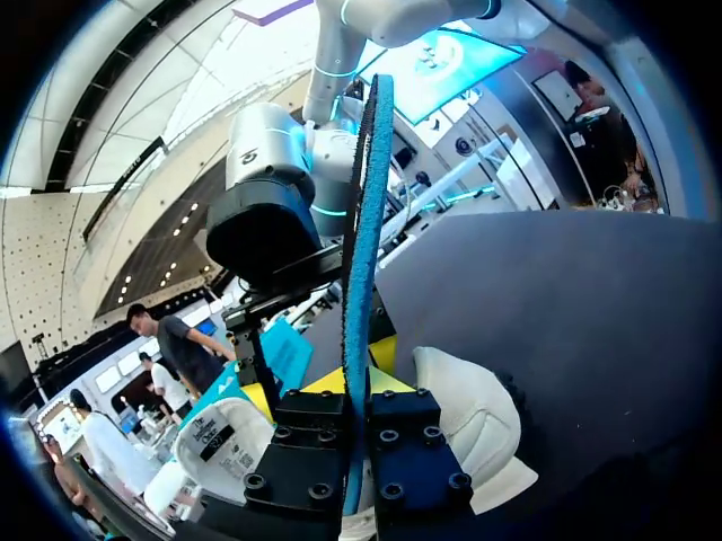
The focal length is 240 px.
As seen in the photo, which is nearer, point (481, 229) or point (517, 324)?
point (517, 324)

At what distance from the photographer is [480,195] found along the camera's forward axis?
377.4 centimetres

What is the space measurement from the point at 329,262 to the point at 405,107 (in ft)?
4.269

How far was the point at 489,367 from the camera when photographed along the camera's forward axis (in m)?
0.206

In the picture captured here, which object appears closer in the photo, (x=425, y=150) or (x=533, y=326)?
(x=533, y=326)

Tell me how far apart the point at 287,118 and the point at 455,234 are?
0.536 m

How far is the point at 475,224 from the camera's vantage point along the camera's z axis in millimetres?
571

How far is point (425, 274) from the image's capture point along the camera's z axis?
1.836 feet

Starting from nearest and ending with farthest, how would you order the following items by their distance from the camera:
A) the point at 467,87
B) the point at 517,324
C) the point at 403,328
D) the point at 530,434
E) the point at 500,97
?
the point at 530,434 → the point at 517,324 → the point at 403,328 → the point at 467,87 → the point at 500,97

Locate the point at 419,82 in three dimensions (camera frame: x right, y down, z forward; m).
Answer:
(0.334, -1.073, 0.968)

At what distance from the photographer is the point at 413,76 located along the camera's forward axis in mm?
956

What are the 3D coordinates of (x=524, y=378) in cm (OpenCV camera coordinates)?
(14.8, 9.1, 16.2)

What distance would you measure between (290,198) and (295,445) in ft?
0.451

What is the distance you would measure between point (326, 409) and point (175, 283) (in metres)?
8.591

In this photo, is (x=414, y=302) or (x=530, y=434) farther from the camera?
(x=414, y=302)

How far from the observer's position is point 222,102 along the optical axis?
3958 mm

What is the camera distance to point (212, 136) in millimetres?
4304

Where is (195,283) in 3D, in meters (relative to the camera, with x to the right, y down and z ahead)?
(-5.202, 0.231, 6.332)

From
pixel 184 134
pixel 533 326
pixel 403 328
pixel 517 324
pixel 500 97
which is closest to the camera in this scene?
pixel 533 326

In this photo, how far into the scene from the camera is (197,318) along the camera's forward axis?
19.766ft

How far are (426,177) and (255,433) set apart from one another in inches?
209.73

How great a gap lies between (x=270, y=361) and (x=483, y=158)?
1.481m

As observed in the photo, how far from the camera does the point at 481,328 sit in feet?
0.870
